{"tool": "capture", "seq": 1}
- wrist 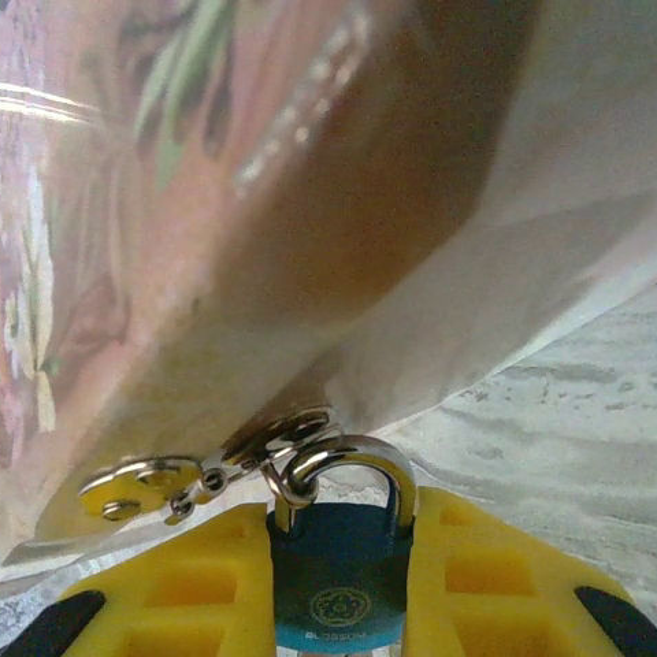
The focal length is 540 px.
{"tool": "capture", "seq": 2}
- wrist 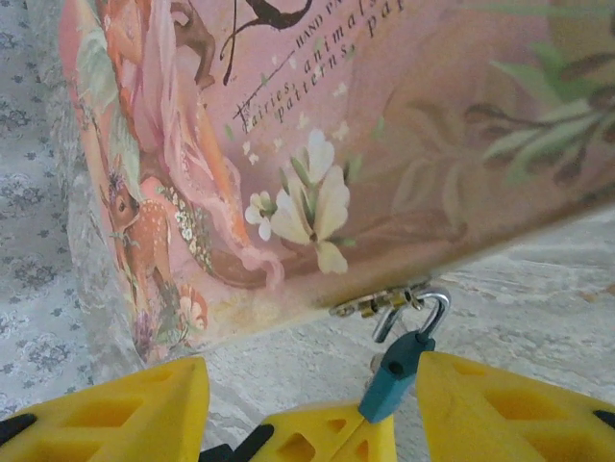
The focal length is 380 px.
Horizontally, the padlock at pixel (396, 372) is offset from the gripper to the right.
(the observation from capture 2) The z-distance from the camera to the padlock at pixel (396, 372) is 4.5 inches.
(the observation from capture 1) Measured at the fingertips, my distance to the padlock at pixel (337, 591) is 0.4 inches.
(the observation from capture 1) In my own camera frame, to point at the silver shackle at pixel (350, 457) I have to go up.
